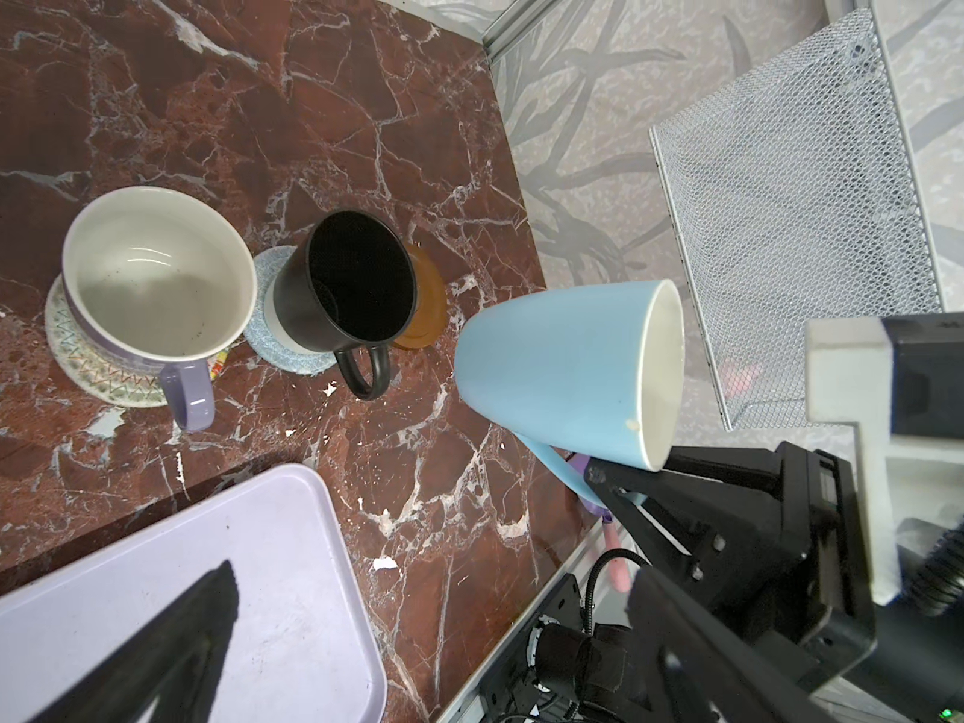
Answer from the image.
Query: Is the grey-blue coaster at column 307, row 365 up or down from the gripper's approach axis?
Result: Move the gripper down.
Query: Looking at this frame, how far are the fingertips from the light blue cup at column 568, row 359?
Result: The light blue cup at column 568, row 359 is 4.7 inches away.
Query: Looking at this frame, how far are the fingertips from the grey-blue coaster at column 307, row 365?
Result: The grey-blue coaster at column 307, row 365 is 11.0 inches away.
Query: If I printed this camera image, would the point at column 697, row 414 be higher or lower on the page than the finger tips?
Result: The point at column 697, row 414 is higher in the camera image.
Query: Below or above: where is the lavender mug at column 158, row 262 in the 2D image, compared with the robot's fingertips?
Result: In the 2D image, the lavender mug at column 158, row 262 is above the robot's fingertips.
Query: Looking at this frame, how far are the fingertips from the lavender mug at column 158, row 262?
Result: The lavender mug at column 158, row 262 is 11.2 inches away.
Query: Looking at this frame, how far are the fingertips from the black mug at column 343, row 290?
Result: The black mug at column 343, row 290 is 11.4 inches away.
